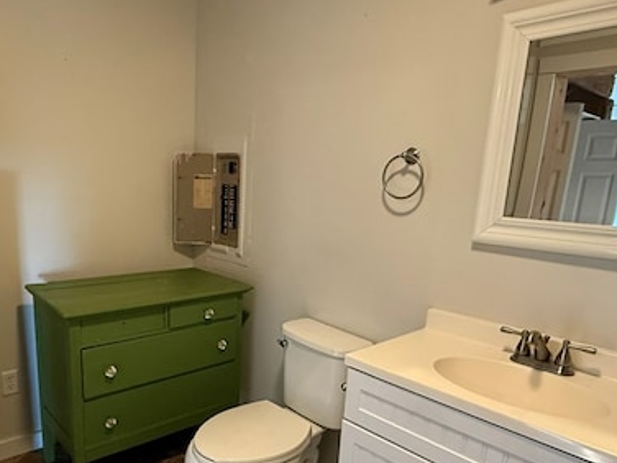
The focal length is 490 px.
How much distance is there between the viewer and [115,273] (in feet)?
7.71

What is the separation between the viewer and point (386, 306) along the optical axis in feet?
6.18

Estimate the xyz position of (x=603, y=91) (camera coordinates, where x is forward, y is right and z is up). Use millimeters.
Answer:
(1484, 761, 359)

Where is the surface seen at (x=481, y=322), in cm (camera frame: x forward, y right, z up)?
(164, 54, -30)

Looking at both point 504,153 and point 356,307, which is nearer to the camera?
point 504,153

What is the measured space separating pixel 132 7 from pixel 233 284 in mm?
1391

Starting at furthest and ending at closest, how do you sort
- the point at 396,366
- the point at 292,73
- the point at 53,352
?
the point at 292,73 > the point at 53,352 > the point at 396,366

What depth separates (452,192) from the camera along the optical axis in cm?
171

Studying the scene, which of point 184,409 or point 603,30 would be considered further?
point 184,409

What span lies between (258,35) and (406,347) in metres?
1.53

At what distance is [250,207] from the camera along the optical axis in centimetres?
237

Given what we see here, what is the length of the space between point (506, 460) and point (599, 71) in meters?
1.05

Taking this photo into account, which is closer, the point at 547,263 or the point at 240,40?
the point at 547,263

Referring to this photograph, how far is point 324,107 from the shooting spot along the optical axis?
6.71ft

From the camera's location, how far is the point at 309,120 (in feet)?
6.88

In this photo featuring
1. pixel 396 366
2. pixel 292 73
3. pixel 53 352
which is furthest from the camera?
pixel 292 73

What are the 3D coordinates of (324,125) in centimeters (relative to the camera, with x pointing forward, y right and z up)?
(205, 5, 42)

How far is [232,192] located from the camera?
2.45m

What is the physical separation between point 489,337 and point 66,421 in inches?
63.3

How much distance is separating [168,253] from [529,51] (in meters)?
1.82

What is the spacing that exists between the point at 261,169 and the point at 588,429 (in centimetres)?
162

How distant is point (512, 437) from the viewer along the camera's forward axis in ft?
3.68

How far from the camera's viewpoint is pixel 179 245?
2624 mm
